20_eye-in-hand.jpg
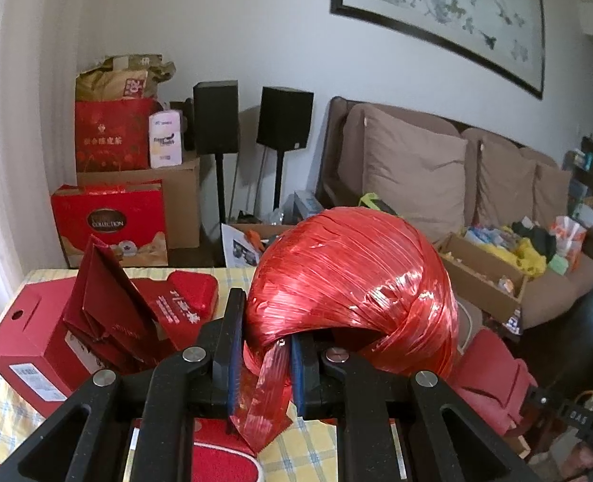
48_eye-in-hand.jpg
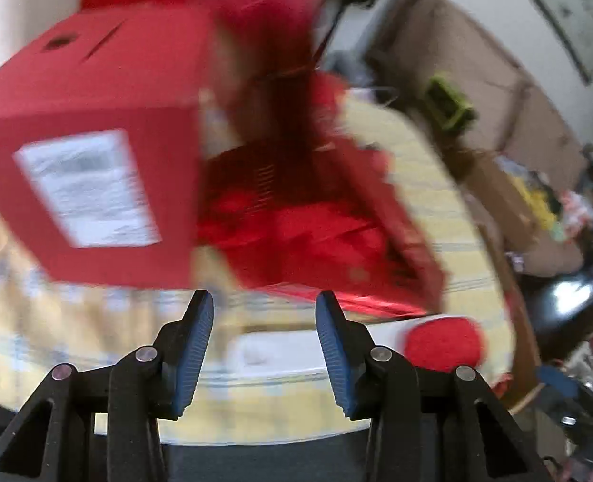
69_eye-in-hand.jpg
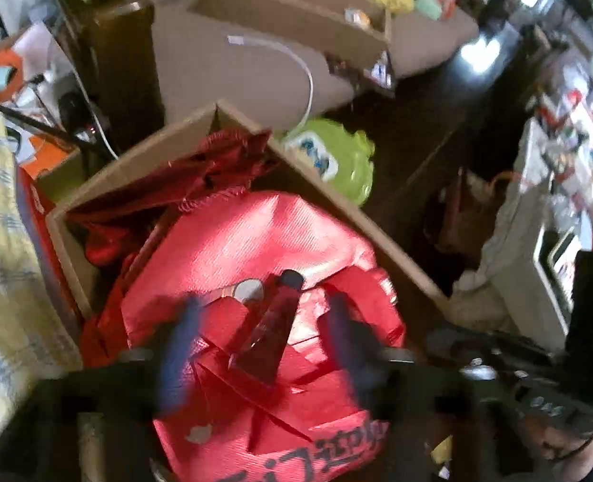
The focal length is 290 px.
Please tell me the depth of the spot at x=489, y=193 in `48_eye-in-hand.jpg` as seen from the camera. around 31 inches
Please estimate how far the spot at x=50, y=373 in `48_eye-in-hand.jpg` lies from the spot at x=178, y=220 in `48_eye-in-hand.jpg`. around 3 inches
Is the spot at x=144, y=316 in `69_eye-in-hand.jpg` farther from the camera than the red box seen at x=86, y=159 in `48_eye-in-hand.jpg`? yes
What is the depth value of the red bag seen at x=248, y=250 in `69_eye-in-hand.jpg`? around 6 inches
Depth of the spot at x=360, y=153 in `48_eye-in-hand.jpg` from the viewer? around 8 inches
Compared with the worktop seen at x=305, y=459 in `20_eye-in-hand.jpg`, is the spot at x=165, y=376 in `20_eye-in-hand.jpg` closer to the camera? yes
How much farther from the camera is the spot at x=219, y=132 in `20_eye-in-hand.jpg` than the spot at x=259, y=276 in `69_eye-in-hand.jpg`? 27 inches
